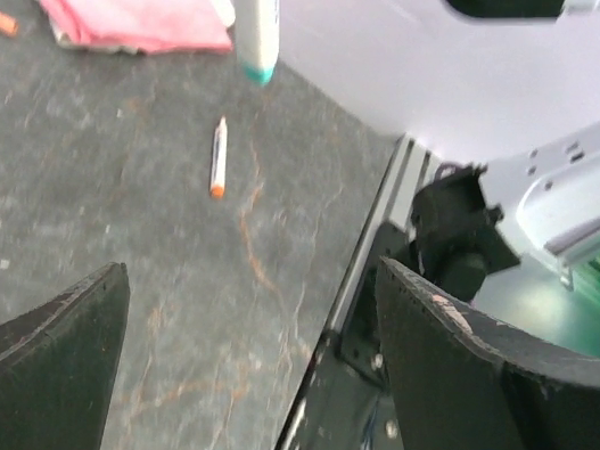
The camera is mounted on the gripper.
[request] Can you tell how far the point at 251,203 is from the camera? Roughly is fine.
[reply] ~475mm.
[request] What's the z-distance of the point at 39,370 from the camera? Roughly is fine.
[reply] ~83mm.
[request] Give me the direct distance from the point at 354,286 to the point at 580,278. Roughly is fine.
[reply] ~428mm.
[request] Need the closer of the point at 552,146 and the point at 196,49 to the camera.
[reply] The point at 552,146.
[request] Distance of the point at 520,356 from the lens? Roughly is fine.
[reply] ~81mm.
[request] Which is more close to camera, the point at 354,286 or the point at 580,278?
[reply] The point at 354,286.
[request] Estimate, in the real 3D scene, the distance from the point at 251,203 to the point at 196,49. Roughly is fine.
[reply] ~224mm.
